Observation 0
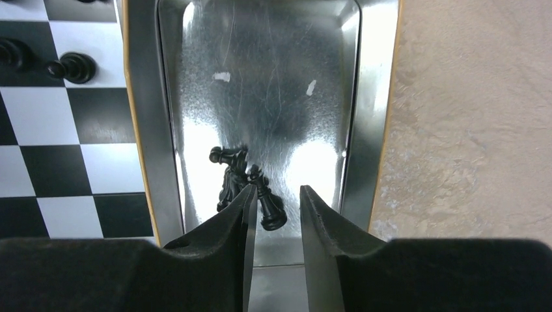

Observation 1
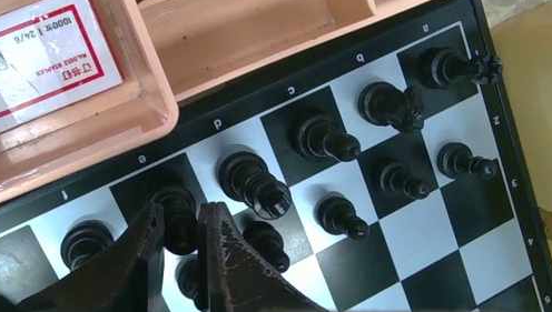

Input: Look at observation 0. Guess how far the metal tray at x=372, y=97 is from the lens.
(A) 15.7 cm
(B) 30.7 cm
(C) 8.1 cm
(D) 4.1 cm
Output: A
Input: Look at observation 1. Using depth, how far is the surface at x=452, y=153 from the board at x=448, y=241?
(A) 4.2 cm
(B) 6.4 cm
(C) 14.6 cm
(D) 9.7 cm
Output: A
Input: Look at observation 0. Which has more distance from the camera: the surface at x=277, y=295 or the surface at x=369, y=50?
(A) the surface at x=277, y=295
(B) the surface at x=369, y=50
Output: A
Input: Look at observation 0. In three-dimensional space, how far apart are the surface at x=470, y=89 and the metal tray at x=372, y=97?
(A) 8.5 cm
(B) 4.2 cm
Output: A
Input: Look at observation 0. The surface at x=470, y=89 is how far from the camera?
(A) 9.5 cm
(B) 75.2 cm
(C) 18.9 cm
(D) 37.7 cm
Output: C
